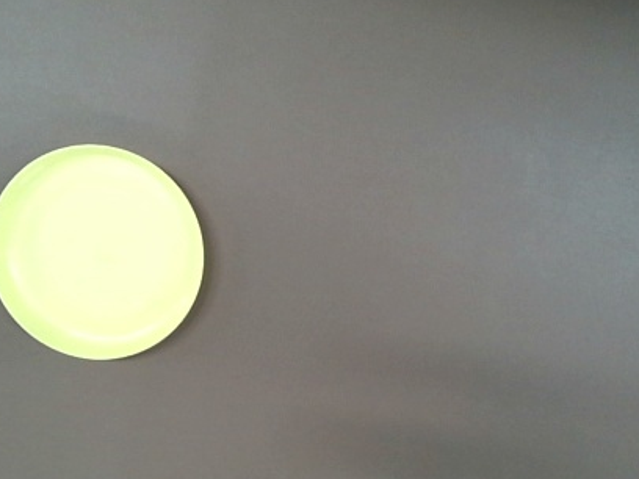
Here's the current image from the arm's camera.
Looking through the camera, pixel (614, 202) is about 21.5 inches away.
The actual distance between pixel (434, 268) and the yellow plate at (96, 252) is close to 11.6 inches.
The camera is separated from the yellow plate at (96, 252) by 20.3 inches.
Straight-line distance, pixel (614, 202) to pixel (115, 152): 17.0 inches.
